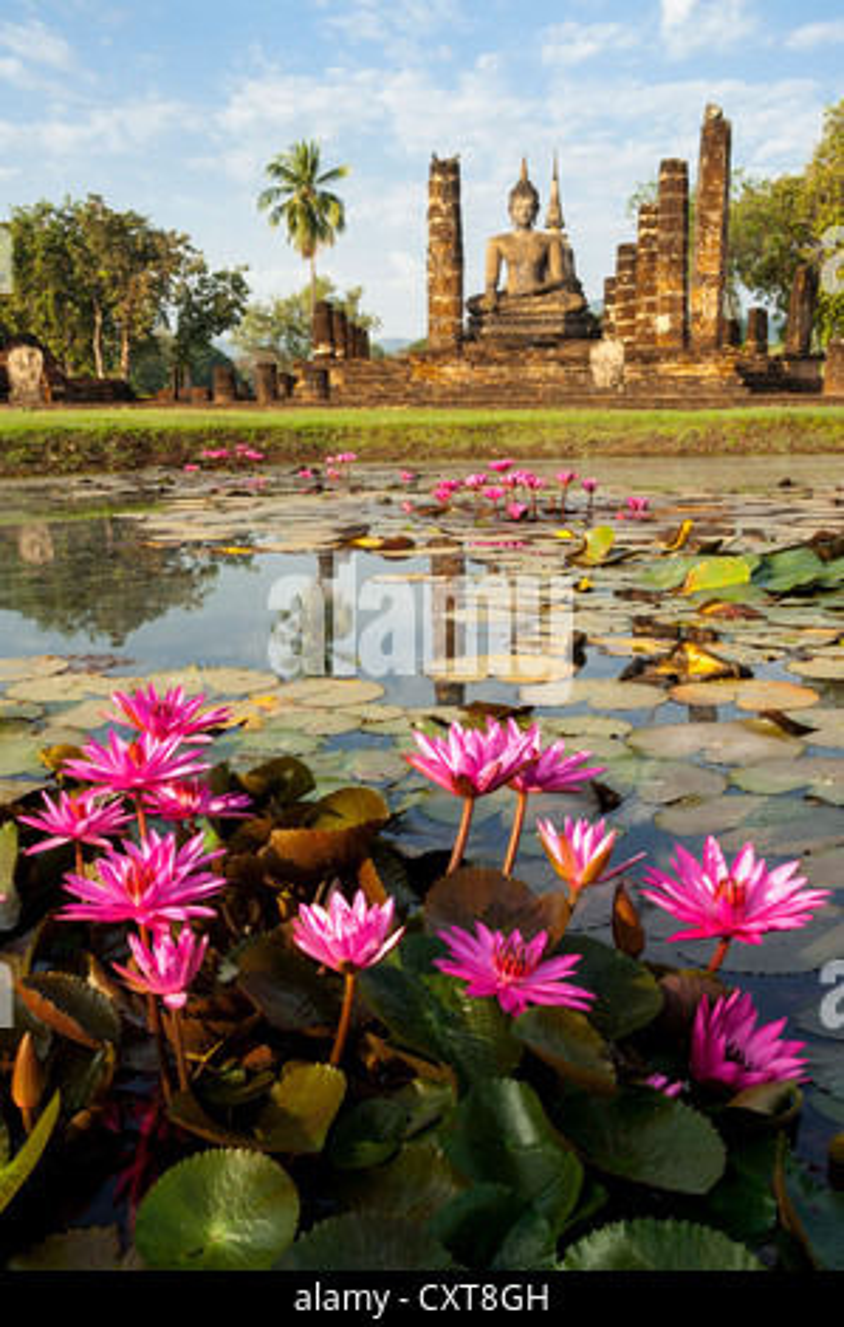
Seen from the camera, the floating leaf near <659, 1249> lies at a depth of 1.24m.
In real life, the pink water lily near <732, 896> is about 0.15m long.
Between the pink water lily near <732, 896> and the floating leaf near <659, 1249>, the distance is 0.29m.
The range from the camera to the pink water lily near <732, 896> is 1.28m.
